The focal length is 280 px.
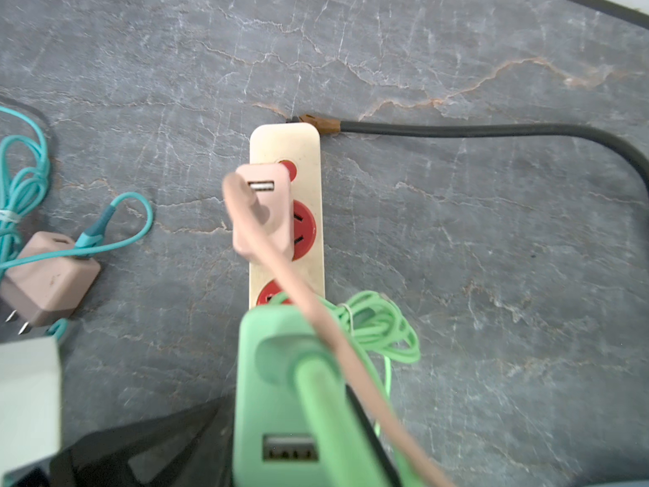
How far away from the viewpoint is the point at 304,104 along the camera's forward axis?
0.216m

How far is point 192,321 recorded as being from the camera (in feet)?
0.614

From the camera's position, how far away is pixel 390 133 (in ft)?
0.692

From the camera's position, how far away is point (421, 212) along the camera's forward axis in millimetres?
209

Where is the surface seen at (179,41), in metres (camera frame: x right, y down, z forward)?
(-0.121, -0.157, 0.218)

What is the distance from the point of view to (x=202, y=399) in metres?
0.181

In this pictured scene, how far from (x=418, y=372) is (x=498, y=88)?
201mm

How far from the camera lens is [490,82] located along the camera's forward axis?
227mm

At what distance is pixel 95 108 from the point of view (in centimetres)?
20.5

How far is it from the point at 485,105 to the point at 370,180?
0.101m

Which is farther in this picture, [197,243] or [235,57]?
[235,57]

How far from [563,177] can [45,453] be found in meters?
0.307

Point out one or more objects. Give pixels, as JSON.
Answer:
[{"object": "pink plug", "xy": [263, 217]}]

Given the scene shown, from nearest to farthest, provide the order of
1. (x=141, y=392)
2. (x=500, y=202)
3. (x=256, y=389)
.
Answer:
(x=256, y=389) → (x=141, y=392) → (x=500, y=202)

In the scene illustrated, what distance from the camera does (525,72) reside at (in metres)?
0.230

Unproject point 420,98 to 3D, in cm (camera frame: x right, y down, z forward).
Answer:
(7.0, -10.2, 22.2)

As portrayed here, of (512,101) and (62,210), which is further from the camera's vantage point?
(512,101)

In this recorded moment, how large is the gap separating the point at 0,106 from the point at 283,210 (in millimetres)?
256
